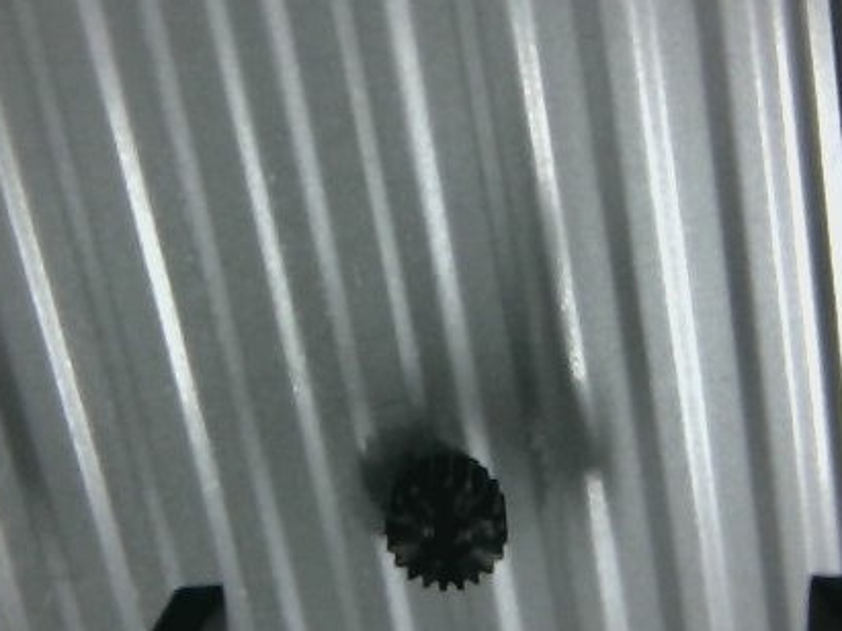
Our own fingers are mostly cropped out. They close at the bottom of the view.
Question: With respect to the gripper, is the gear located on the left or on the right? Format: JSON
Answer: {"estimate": "left"}

